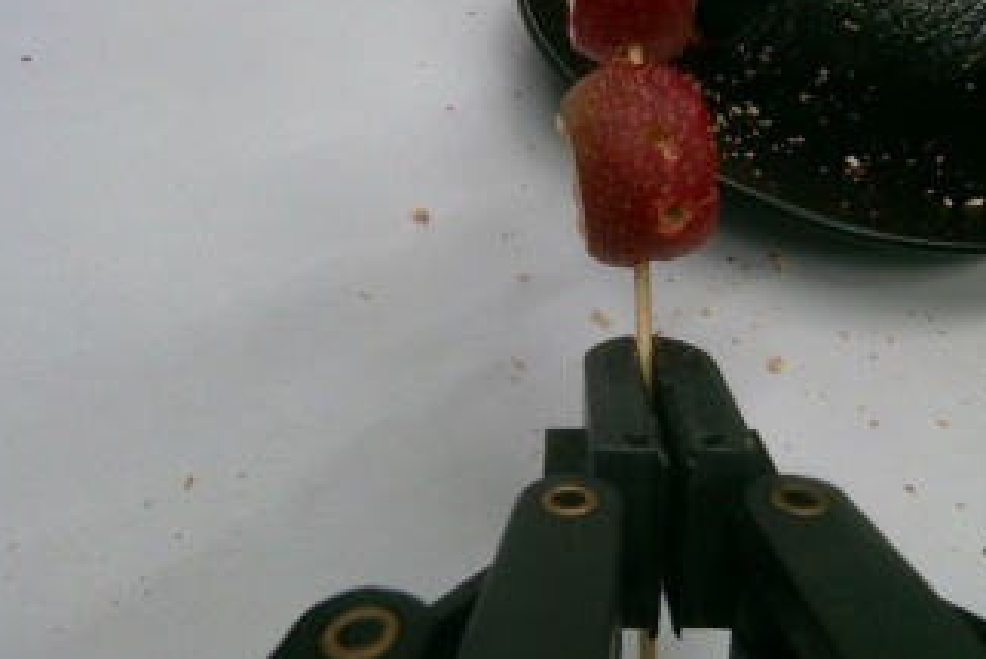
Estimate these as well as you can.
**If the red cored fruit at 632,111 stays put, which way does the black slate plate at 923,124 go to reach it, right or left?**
left

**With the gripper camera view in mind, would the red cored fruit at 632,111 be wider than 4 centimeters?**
No

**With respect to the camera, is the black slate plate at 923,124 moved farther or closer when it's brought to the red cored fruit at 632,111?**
closer

